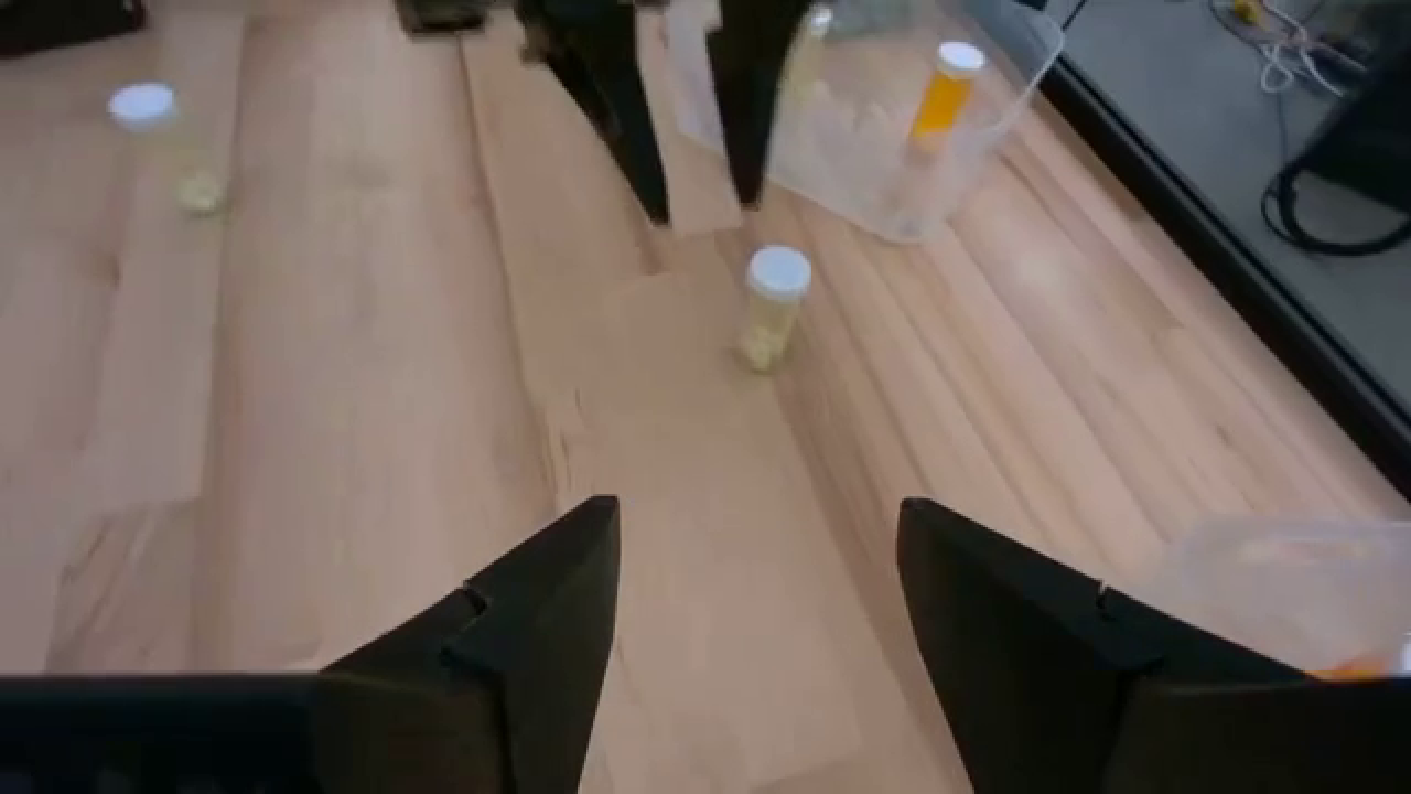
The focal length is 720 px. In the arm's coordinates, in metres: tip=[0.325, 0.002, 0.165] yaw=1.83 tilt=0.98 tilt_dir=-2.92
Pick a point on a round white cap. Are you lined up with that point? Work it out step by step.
Round white cap: at (957, 56)
Going straight down, the gripper lands at: (701, 743)
Gap right in the picture ≈ 0.138 m
Gap up in the picture ≈ 0.343 m
Picture right, in the arm's axes = (cos(yaw), sin(yaw)) = (cos(1.83), sin(1.83)) = (-0.256, 0.967)
Picture up, in the arm's axes = (-sin(yaw), cos(yaw)) = (-0.967, -0.256)
Move = gap right · picture right + gap up · picture up = 0.138 · (-0.256, 0.967) + 0.343 · (-0.967, -0.256) = (-0.367, 0.046) m
Goal = tip + move = (0.325, 0.002) + (-0.367, 0.046) = (-0.042, 0.048) m
Length of the move = √((-0.367)² + 0.046²) = 0.370 m
Lined up (within 0.02 m)? 0.370 ≥ 0.02, so no
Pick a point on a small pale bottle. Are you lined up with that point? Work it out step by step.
Small pale bottle: at (144, 111)
Going straight down, the gripper lands at: (701, 743)
Gap right in the picture ≈ -0.268 m
Gap up in the picture ≈ 0.255 m
Picture right, in the arm's axes = (cos(yaw), sin(yaw)) = (cos(1.83), sin(1.83)) = (-0.256, 0.967)
Picture up, in the arm's axes = (-sin(yaw), cos(yaw)) = (-0.967, -0.256)
Move = gap right · picture right + gap up · picture up = -0.268 · (-0.256, 0.967) + 0.255 · (-0.967, -0.256) = (-0.178, -0.324) m
Goal = tip + move = (0.325, 0.002) + (-0.178, -0.324) = (0.147, -0.322) m
Length of the move = √((-0.178)² + (-0.324)²) = 0.370 m
Lined up (within 0.02 m)? 0.370 ≥ 0.02, so no
